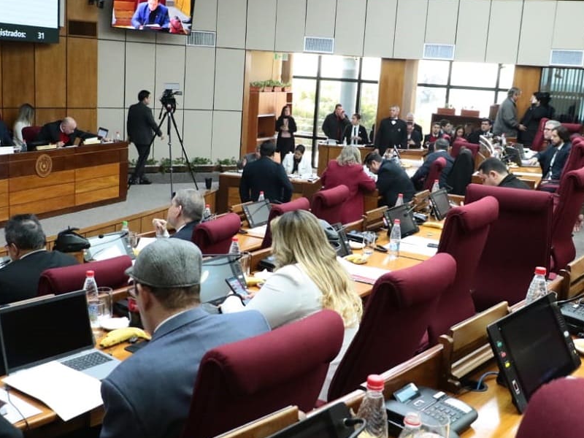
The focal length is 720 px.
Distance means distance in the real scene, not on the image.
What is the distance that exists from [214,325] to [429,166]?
686cm

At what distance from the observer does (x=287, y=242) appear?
11.2 ft

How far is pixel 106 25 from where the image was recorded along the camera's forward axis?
11.8 metres

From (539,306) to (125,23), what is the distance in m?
10.3

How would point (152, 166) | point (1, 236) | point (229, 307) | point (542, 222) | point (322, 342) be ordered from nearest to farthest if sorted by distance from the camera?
point (322, 342) < point (229, 307) < point (542, 222) < point (1, 236) < point (152, 166)

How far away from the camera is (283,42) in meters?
13.6

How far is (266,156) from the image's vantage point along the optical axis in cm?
820

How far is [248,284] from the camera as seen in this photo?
4320 mm

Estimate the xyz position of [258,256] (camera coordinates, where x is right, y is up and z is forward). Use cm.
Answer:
(-22, -25, 476)

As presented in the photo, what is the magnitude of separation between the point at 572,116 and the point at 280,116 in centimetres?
534

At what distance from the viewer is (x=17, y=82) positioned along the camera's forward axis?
1084 centimetres

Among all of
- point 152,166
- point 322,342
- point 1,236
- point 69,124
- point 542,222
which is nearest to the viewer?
point 322,342

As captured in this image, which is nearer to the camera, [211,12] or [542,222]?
[542,222]

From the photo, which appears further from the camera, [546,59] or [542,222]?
[546,59]

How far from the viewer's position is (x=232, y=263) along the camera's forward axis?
413 centimetres

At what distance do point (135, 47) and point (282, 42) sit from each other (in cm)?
285

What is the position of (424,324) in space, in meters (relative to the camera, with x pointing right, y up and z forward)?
(0.59, -0.47, 3.25)

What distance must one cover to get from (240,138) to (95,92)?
10.0 feet

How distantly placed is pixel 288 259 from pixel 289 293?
260mm

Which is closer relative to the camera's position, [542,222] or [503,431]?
[503,431]

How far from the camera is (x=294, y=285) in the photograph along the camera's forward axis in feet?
10.5

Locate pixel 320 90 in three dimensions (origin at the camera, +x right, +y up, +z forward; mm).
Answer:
(625, 2806, 15803)

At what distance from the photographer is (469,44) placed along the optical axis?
43.7ft
